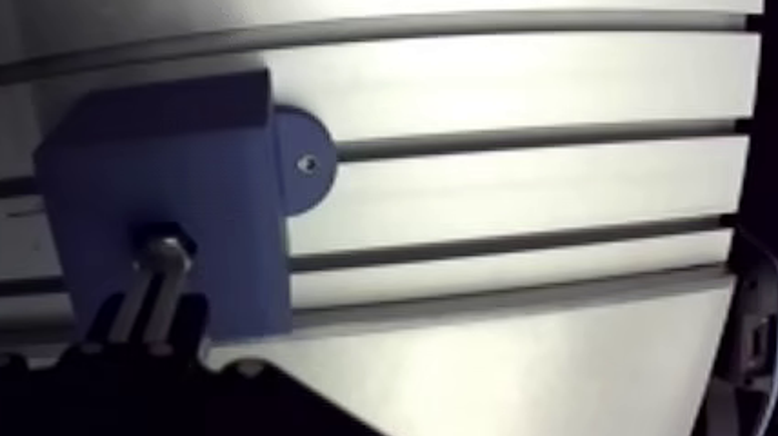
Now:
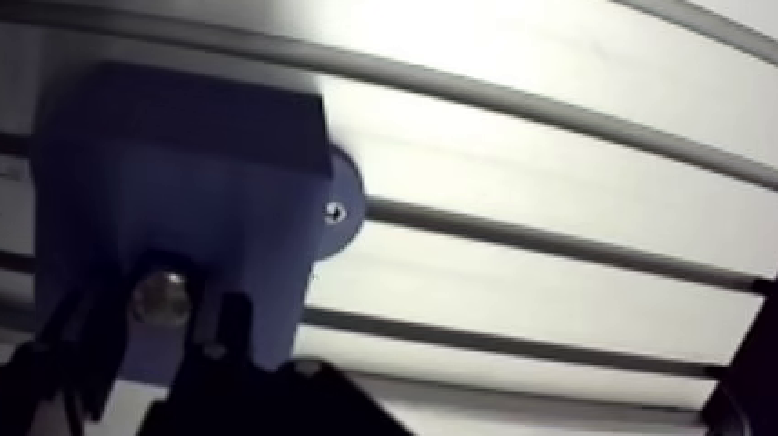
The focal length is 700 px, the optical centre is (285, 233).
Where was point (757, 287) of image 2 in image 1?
[739, 129]
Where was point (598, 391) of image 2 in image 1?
[616, 266]
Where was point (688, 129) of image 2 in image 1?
[610, 1]
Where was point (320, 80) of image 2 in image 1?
[266, 55]
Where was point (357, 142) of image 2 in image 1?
[313, 99]
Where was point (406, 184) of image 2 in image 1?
[368, 123]
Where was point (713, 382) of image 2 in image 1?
[728, 230]
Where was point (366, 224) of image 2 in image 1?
[341, 167]
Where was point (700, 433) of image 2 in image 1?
[730, 282]
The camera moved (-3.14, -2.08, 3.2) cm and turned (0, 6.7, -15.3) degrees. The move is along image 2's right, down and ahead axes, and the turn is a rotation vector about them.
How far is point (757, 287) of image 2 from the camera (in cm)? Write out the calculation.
In image 1: (739, 129)
Lens distortion: too large to triangulate
Depth ~ 27.2 cm
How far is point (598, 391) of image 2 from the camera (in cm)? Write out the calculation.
In image 1: (616, 266)
Lens distortion: too large to triangulate
Depth ~ 29.3 cm
